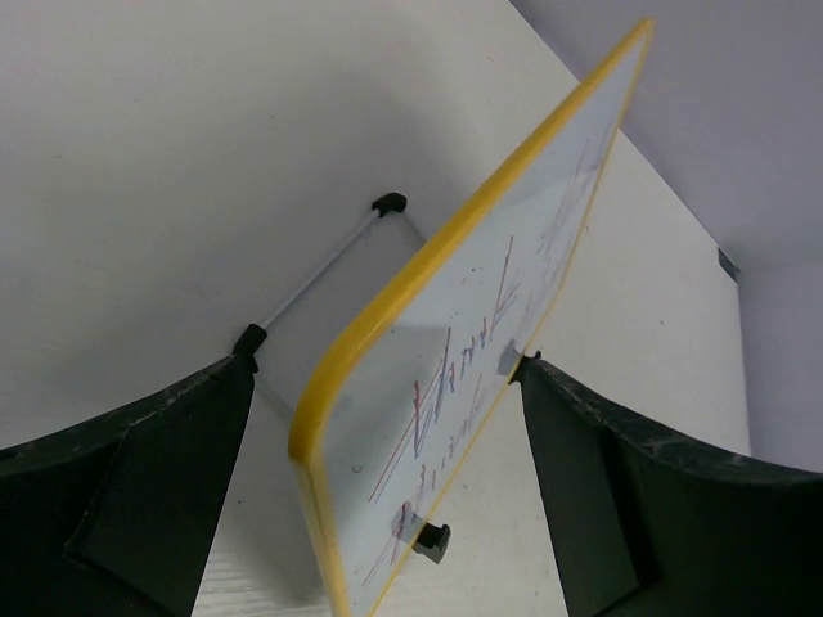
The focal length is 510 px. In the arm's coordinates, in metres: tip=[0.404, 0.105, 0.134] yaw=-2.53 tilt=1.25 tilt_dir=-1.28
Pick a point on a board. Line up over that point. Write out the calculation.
Board: pixel (399, 399)
Spot straight below the gripper: (383, 370)
Offset right in the image ≈ 0.000 m
Offset up in the image ≈ -0.009 m
Image right, in the arm's axes = (cos(yaw), sin(yaw)) = (cos(-2.53), sin(-2.53)) = (-0.819, -0.574)
Image up, in the arm's axes = (-sin(yaw), cos(yaw)) = (0.574, -0.819)
Move = offset right · image right + offset up · image up = 0.000 · (-0.819, -0.574) + (-0.009) · (0.574, -0.819) = (-0.005, 0.007) m
Target = tip + move = (0.404, 0.105) + (-0.005, 0.007) = (0.399, 0.112) m
Distance to move = √((-0.005)² + 0.007²) = 0.009 m
Lined up already (within 0.02 m)? 0.009 < 0.02, so yes
